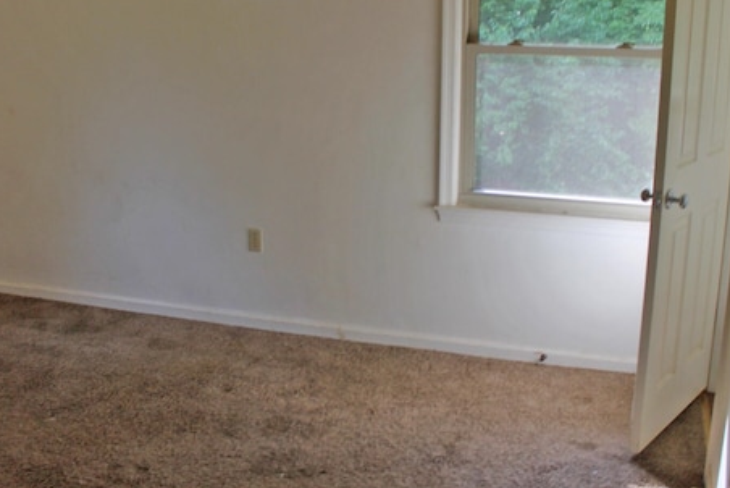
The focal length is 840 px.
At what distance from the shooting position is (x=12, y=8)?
3725mm

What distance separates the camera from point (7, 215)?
13.3 ft

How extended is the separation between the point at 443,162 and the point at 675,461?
136cm

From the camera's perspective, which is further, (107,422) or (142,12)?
(142,12)

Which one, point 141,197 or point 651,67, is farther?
point 141,197

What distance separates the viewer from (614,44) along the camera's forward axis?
312 cm

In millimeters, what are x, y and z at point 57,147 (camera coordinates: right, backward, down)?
(-1449, -3862, -452)

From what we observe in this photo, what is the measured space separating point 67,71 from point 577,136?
7.42ft

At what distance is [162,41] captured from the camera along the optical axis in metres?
3.57

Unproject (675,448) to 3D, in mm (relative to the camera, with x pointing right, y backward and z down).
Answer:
(1028, -2849, 675)

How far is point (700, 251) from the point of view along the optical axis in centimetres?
285

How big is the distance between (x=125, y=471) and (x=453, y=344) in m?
1.49

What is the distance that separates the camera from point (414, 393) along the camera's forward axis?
3.20 meters

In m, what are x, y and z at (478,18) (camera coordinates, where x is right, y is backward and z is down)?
(0.44, -3.25, -0.88)

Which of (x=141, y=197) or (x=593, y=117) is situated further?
(x=141, y=197)

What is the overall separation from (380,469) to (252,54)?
1.78m

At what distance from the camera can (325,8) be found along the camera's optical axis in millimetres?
3324

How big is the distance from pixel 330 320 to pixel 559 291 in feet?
3.26

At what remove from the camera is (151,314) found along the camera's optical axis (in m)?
3.94

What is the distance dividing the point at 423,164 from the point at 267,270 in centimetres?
88

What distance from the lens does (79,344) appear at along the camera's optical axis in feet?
11.8
